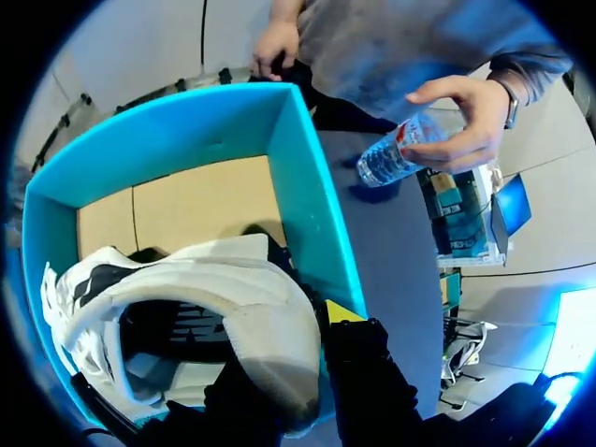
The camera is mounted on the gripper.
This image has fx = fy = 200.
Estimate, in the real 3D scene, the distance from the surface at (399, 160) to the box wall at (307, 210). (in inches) 6.1 inches
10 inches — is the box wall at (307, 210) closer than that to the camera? yes
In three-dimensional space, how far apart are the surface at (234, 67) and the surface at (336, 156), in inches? 54.5 inches
